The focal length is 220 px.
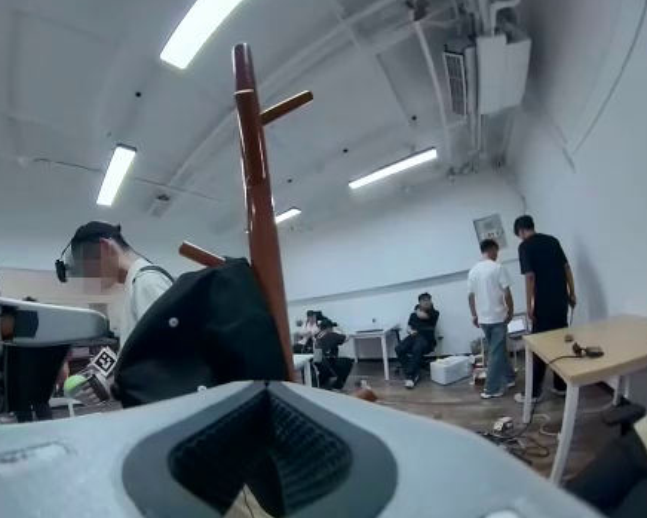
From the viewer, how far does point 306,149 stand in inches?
112.97

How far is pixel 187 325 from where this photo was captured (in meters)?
0.147

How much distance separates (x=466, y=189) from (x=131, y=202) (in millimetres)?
5655

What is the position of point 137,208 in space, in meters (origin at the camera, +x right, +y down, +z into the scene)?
(-3.178, -0.942, 2.997)

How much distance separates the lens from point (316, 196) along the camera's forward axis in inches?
160.37

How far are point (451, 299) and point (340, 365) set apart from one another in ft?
6.966

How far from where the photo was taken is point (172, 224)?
3.510 meters

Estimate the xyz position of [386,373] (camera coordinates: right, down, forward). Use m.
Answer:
(1.020, 1.717, 3.254)

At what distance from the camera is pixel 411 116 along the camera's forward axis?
2601 mm

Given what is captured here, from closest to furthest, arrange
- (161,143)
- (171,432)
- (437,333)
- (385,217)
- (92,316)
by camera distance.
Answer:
(171,432)
(92,316)
(161,143)
(437,333)
(385,217)

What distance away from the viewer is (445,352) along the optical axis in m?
3.562

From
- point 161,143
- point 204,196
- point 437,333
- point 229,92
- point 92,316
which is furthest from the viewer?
point 437,333

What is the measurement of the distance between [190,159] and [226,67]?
1253 millimetres

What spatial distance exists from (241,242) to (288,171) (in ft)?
7.100

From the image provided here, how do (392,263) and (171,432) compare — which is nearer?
(171,432)

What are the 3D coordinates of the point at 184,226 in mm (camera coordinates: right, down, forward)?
(-2602, -657, 3696)

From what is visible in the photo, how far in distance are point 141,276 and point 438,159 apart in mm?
4144

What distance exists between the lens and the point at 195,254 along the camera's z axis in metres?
0.201

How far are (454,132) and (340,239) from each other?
8.640 ft

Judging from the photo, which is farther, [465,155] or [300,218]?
[300,218]

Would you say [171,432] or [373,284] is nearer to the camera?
[171,432]

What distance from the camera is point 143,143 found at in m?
1.955

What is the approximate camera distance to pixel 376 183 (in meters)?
3.910
